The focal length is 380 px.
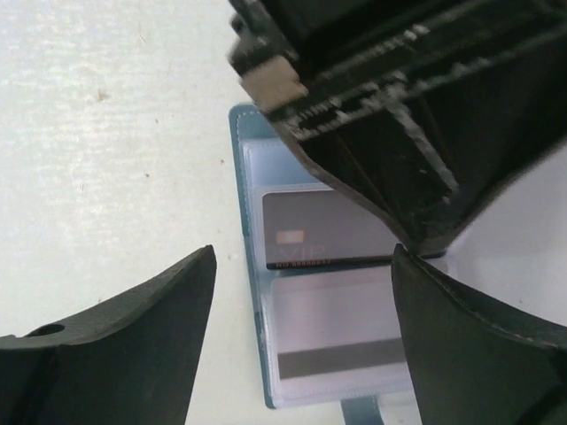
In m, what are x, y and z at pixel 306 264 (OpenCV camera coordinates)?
(0.010, 0.023, 0.173)

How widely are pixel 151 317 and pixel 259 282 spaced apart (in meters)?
0.088

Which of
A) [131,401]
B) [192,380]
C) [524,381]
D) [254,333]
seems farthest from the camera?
[254,333]

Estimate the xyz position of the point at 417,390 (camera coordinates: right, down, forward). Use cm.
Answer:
(4.1, 5.4, 11.3)

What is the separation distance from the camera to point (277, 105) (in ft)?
0.215

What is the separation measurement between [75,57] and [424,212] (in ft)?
0.478

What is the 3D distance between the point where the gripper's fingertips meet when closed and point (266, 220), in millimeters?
27

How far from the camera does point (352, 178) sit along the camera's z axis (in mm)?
93

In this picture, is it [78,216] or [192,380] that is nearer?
[192,380]

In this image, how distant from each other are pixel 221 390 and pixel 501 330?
0.568 ft

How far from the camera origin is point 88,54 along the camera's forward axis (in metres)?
0.156

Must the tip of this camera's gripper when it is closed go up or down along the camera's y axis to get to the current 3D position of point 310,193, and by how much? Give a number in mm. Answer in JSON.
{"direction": "up", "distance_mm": 25}

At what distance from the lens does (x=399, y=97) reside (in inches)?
2.52

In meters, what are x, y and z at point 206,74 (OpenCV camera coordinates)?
(-0.032, -0.057, 0.160)

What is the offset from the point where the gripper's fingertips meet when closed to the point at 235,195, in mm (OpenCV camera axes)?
(-29, -25, 27)

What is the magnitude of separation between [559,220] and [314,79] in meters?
0.193

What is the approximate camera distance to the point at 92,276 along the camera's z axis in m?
0.183

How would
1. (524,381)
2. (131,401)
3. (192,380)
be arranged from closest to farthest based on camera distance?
(524,381) → (131,401) → (192,380)

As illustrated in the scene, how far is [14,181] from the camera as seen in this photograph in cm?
16.8

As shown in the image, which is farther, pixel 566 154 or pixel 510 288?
pixel 510 288

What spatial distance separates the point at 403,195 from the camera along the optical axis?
0.103 m

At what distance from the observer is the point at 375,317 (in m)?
0.175

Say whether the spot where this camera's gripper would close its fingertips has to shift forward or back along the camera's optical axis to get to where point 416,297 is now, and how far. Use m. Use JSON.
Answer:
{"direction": "back", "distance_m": 0.036}

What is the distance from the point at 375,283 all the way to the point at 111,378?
0.126 m

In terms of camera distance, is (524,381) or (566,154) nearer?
(524,381)

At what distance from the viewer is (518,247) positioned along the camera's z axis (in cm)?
19.5

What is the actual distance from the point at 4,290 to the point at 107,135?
8.9cm
